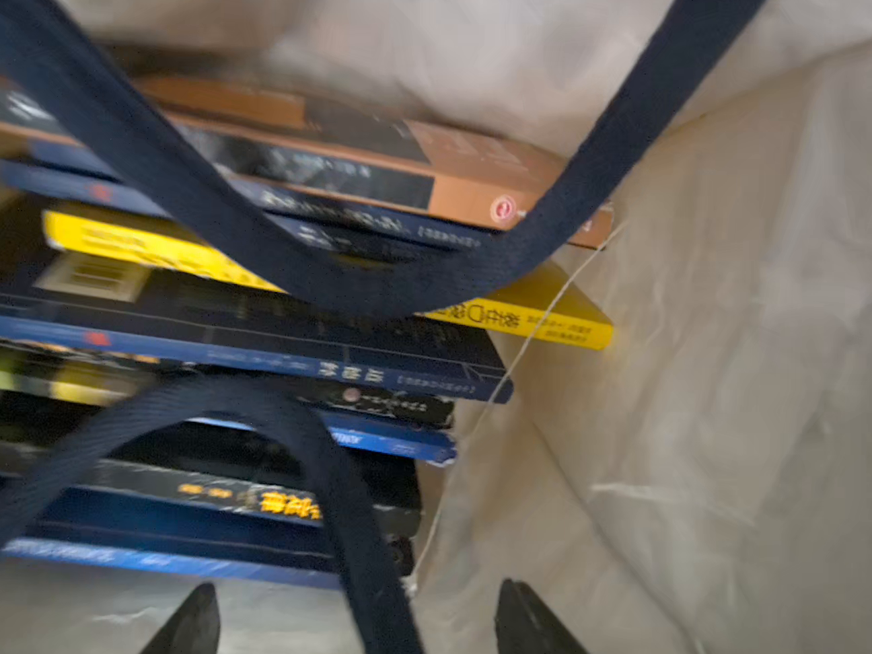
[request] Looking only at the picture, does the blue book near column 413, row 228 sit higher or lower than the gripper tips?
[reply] higher
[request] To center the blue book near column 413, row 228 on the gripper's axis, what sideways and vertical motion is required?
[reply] 1.2 centimetres to the right, 5.5 centimetres up
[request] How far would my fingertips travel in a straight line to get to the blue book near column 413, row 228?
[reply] ~9.8 centimetres
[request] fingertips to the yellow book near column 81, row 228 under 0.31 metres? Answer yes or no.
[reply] yes
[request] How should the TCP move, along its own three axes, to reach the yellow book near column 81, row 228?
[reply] 9.2 centimetres to the left, 5.5 centimetres up, 7.9 centimetres forward
